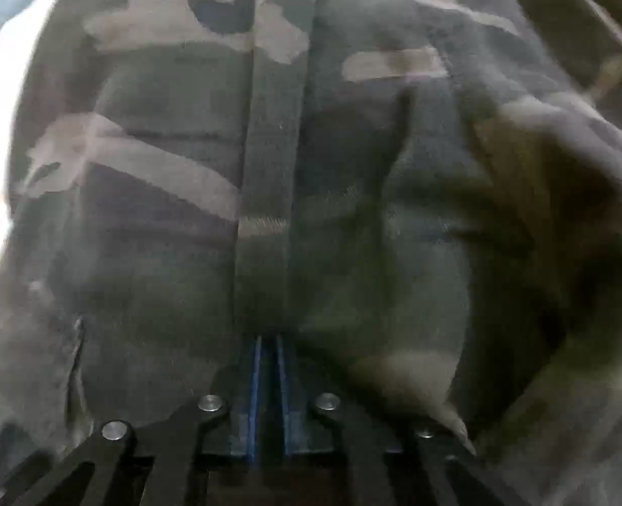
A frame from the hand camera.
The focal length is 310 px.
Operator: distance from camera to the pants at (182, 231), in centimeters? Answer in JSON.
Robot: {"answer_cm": 10.5}
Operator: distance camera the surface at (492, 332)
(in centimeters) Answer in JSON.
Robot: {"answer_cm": 9.8}
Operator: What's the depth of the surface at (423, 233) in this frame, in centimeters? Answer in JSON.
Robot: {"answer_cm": 10.1}
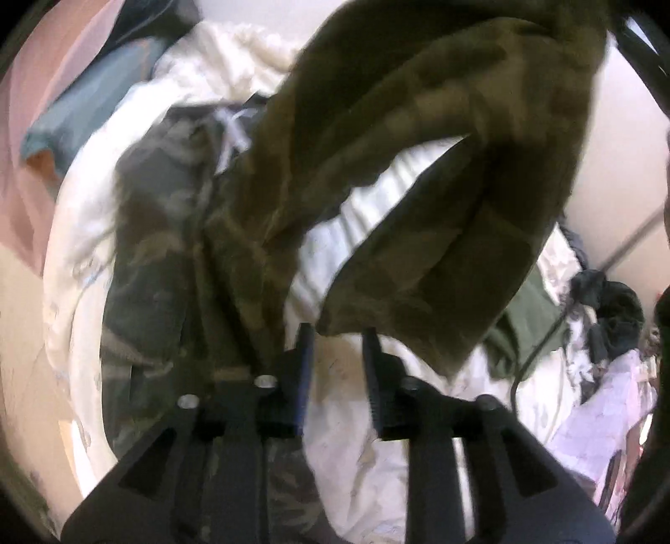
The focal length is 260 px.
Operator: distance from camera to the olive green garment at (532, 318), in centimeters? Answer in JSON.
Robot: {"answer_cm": 38.8}
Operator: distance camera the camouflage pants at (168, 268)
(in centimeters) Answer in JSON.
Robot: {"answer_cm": 25.4}
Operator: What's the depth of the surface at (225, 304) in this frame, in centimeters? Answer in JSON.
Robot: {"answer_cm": 26.3}
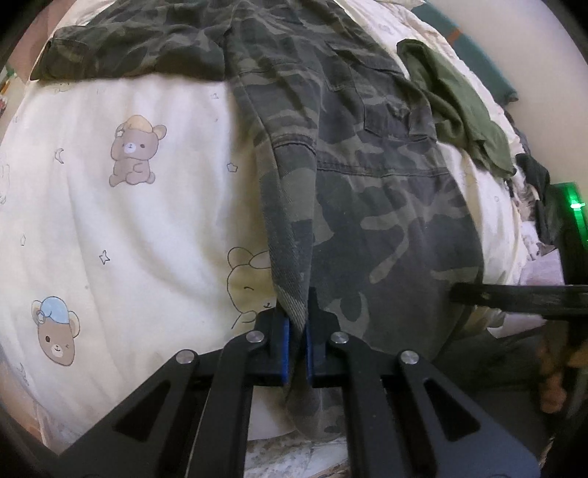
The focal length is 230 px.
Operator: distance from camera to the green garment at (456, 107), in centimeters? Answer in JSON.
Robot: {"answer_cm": 24.7}
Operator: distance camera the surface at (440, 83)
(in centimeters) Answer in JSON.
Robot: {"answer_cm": 26.0}
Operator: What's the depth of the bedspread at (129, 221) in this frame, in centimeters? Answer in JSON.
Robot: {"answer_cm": 13.5}
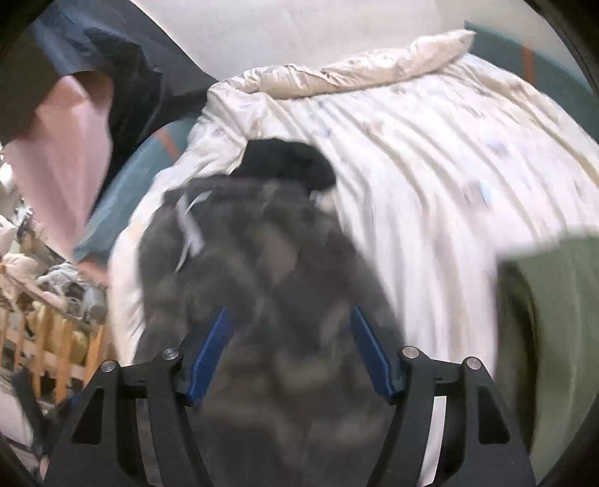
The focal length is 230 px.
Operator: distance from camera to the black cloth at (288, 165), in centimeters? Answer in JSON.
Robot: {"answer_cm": 42.7}
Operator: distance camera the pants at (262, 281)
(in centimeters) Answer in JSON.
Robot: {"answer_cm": 29.8}
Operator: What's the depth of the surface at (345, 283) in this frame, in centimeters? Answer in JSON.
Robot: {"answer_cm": 26.2}
